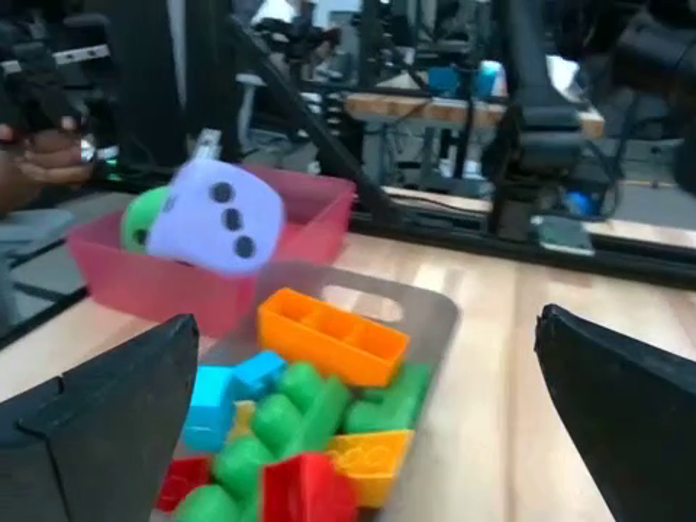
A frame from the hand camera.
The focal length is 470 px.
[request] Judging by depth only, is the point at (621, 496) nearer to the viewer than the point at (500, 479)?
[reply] Yes.
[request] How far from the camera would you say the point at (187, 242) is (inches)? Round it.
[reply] 13
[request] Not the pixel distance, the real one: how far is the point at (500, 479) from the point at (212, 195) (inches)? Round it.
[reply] 10
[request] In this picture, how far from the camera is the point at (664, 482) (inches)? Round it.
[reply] 3
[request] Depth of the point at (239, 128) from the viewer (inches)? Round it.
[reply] 24
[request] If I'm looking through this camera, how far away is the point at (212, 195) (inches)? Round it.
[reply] 13
